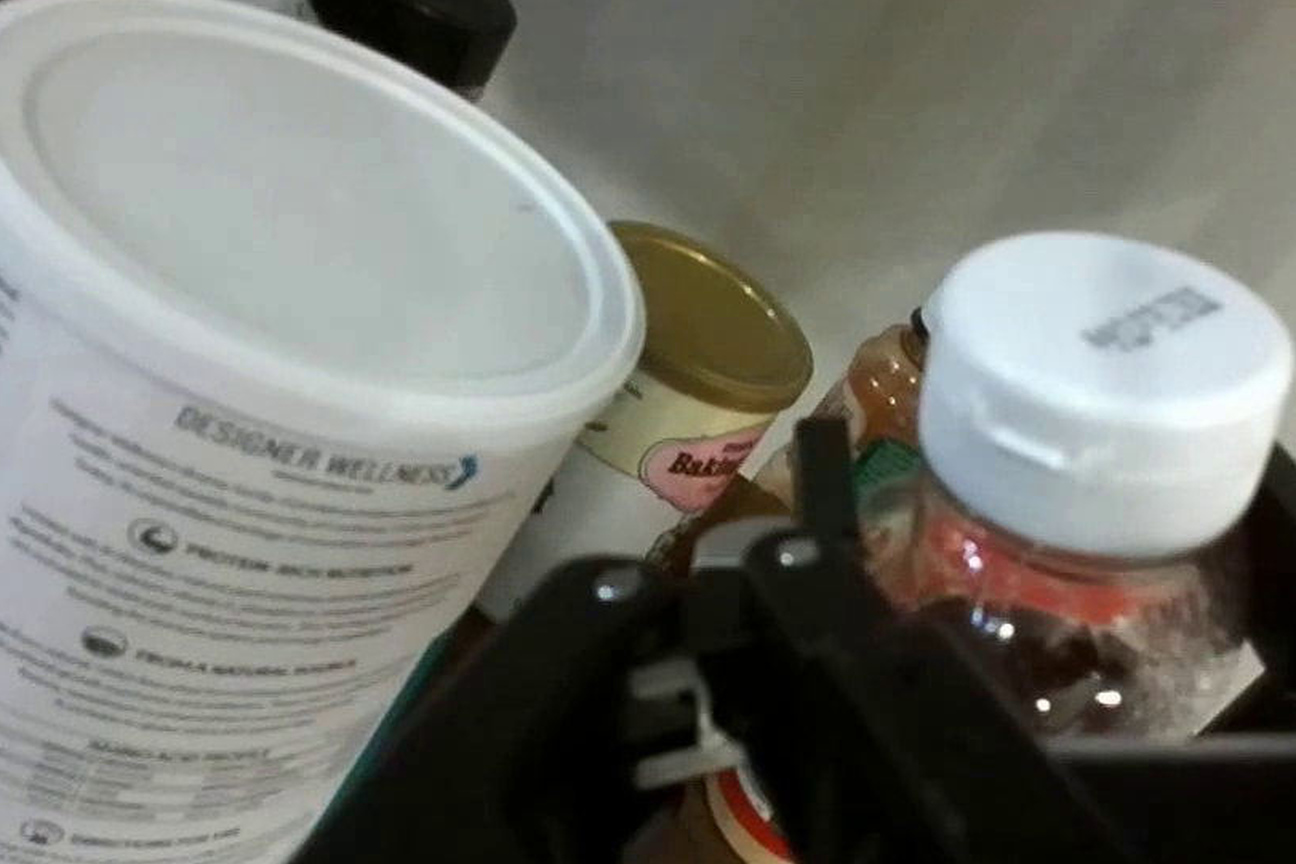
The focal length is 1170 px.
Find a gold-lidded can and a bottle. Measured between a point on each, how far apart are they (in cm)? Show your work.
Gold-lidded can: pixel (727, 367), depth ≈ 29.3 cm
Bottle: pixel (1104, 402), depth ≈ 12.8 cm
Difference in the image plane ≈ 5.5 cm
Depth difference = 29.3 - 12.8 = 16.5 cm
Straight-line distance = sqrt(difference in the image plane^2 + depth difference^2) = sqrt(5.5^2 + 16.5^2) = 17.4 cm
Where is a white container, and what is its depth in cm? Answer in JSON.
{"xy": [264, 338], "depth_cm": 15.4}
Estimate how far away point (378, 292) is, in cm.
17.4
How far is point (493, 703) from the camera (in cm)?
9.9
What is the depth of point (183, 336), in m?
0.150
